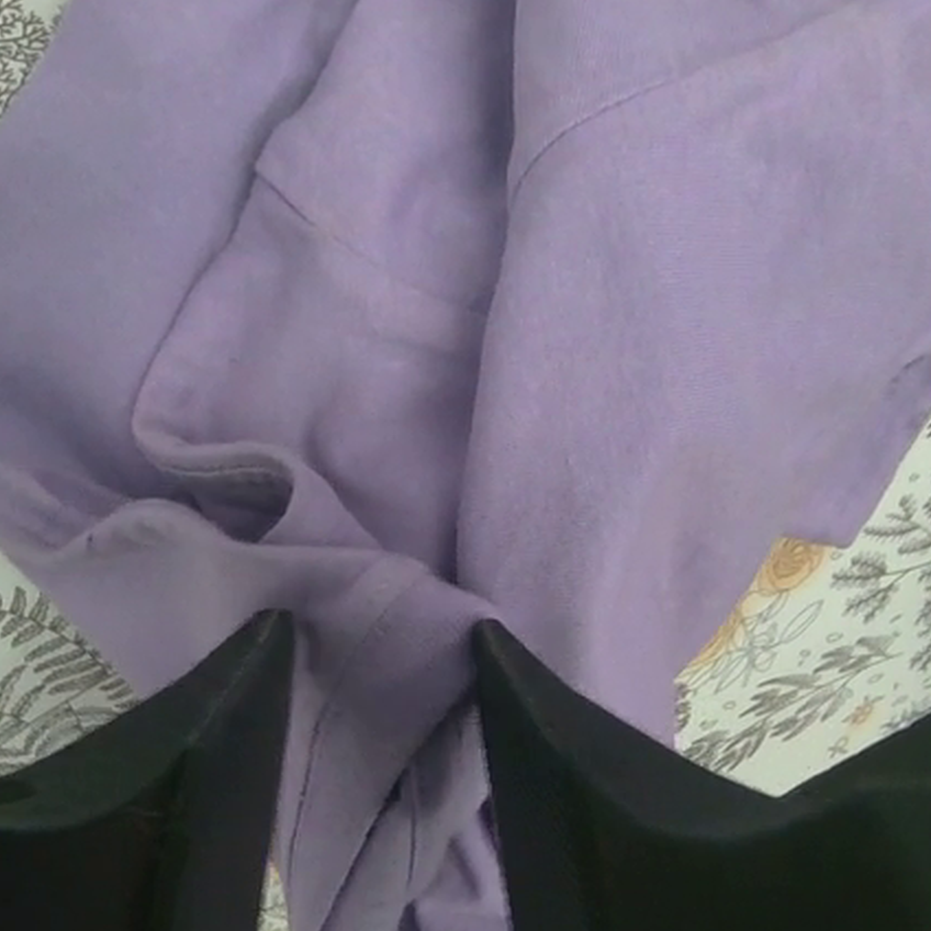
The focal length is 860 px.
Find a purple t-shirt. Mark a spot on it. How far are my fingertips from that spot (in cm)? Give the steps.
Where the fingertips would meet: at (376, 632), depth: about 14.9 cm
Purple t-shirt: at (389, 317), depth: about 15.2 cm
Forward = object depth - fingertip depth = 15.2 - 14.9 = 0.3 cm
Right of the fingertips: about 0.2 cm
Down from the fingertips: about -5.5 cm
Straight-line distance = sqrt(forward^2 + right^2 + down^2) = sqrt(0.3^2 + 0.2^2 + (-5.5)^2) = 5.5 cm
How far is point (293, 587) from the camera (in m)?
0.146
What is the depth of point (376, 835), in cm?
14.8
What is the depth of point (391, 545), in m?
0.155
